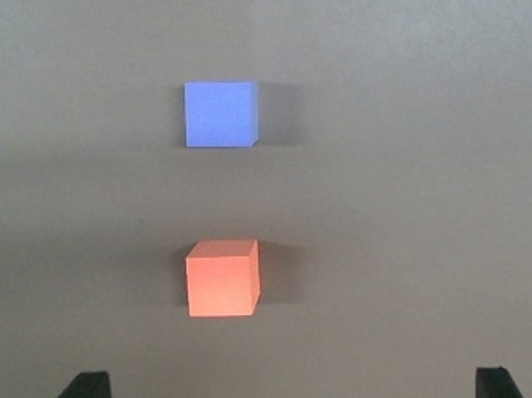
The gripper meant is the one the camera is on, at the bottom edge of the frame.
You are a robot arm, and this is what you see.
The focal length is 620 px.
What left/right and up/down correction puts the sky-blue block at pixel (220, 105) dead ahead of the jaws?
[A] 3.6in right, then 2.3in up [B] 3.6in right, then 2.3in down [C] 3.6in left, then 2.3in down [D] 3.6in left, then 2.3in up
[D]
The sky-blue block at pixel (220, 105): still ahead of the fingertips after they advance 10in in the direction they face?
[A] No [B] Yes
[B]
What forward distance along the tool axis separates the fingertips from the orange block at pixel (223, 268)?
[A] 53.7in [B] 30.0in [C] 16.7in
[C]
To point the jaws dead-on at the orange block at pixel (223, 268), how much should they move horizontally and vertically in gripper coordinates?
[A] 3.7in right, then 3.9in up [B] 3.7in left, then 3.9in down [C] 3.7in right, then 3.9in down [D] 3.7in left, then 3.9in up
[B]
